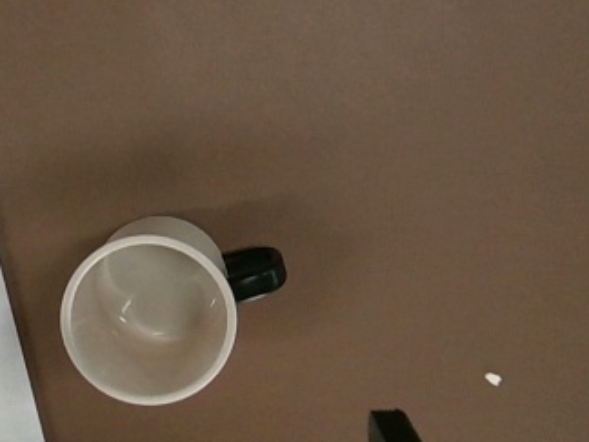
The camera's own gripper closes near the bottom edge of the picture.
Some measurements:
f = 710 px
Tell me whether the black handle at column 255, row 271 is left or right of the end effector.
From what I can see, right.
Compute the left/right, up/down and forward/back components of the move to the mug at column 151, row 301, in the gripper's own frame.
Move 25 mm left, 64 mm down and 297 mm forward.
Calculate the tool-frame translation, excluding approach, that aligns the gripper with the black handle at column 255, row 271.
You'd move 39 mm right and 27 mm down.
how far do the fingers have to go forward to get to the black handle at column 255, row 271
233 mm or so.
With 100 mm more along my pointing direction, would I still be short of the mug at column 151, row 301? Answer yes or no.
yes
